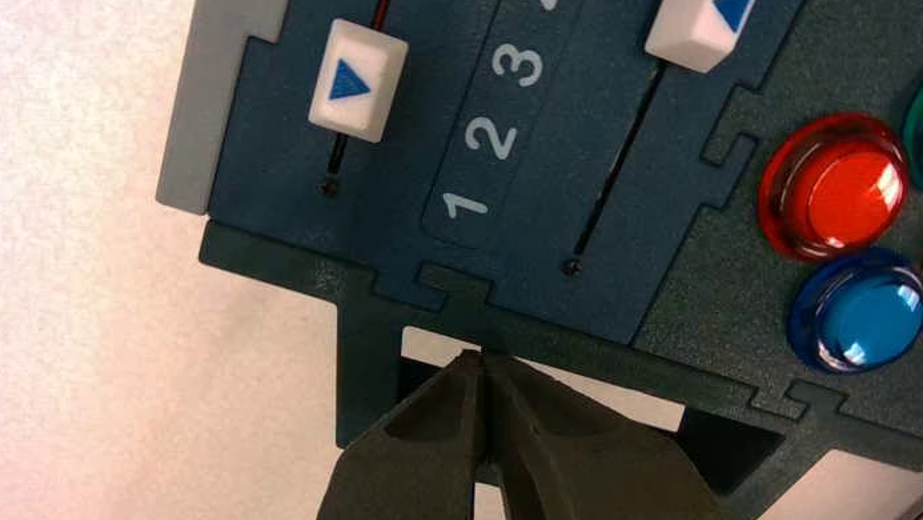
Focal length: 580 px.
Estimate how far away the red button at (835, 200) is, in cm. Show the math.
Actual size ≈ 2.9 cm
Edges: (813, 123), (849, 250)
Apparent size = sqrt((849 - 813)^2 + (250 - 123)^2) = 132 px
Depth = focal length * actual size / apparent size = 580 * 2.9 / 132 = 12.7 cm
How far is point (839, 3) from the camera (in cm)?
12.0
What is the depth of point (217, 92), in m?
0.112
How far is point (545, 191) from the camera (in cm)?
12.5
